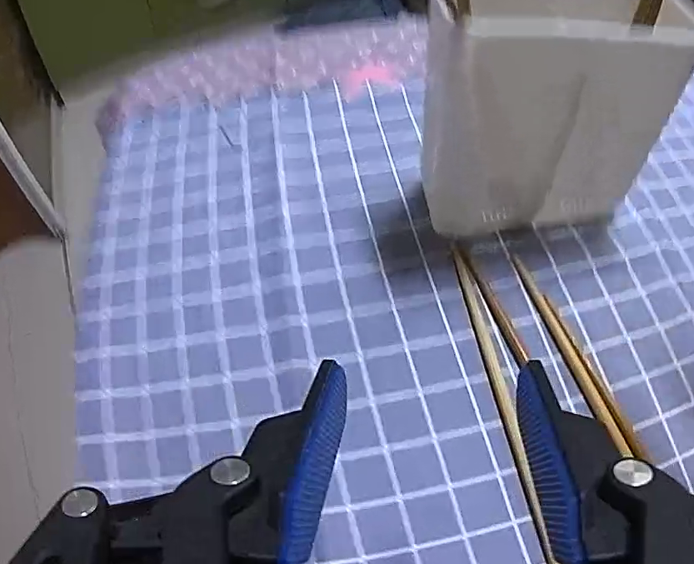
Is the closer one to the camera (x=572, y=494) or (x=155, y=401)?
(x=572, y=494)

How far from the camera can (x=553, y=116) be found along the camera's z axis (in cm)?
23.2

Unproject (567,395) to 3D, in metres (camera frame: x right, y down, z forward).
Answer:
(0.122, 0.066, 0.264)

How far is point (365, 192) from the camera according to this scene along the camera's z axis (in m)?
0.346

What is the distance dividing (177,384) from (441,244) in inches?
7.23

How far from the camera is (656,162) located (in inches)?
13.71

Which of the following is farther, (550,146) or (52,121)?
(52,121)

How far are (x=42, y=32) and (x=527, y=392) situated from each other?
5.796 ft

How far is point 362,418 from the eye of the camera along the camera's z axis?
26.8cm

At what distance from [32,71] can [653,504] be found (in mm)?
1796

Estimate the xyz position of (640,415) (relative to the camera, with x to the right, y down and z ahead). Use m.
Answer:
(0.165, 0.080, 0.252)

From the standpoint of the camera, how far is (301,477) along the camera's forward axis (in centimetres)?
8.4

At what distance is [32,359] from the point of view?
1.095 m

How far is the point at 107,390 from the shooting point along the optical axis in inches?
11.18

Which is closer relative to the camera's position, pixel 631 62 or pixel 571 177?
pixel 631 62

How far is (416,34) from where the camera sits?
1.454ft

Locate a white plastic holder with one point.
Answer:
(551, 104)

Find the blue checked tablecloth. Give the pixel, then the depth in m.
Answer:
(235, 287), 0.315 m

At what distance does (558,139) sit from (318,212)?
163 mm
